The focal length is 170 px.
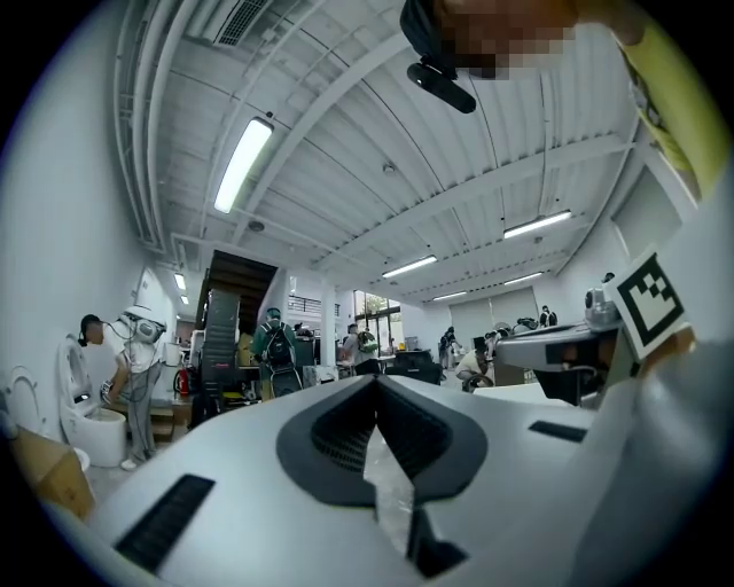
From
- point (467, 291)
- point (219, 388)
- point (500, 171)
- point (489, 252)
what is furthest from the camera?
point (467, 291)

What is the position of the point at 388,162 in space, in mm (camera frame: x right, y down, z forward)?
(189, -1347, 1538)

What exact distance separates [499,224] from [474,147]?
1698 millimetres

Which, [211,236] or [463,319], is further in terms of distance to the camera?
[463,319]

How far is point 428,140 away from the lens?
128.4 centimetres

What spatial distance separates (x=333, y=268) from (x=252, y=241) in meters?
1.736

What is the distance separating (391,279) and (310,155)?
10.490ft

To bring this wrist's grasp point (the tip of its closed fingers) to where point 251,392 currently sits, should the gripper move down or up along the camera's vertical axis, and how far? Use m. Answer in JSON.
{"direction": "down", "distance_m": 1.339}

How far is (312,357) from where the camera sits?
313.8cm

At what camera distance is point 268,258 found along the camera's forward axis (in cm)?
270.1

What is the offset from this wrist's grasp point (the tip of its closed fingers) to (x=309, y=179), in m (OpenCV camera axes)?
(-0.676, -1.298, 1.540)

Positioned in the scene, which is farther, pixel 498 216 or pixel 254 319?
pixel 254 319

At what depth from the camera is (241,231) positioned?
201.3cm

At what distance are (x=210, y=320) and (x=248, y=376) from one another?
1.012 m

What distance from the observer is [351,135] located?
4.058 ft

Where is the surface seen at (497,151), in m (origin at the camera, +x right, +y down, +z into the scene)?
(1.360, -1.507, 1.291)

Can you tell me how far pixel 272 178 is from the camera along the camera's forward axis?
1.360 meters

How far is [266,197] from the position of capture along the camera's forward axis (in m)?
1.778

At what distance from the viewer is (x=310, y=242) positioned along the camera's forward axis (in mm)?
2827

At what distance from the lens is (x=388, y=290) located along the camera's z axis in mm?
4423

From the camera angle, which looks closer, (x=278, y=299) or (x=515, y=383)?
(x=515, y=383)

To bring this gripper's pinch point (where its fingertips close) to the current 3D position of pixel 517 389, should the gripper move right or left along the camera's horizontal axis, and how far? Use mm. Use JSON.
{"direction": "right", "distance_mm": 1380}

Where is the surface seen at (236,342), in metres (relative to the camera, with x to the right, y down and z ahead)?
(-2.051, 0.771, 2.235)

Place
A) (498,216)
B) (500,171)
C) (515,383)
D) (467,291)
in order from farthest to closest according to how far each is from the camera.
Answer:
1. (467,291)
2. (498,216)
3. (515,383)
4. (500,171)

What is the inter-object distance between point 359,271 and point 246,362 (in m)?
2.885

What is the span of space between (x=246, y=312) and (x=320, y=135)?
12.001ft

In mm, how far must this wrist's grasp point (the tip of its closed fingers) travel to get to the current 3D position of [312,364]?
3397
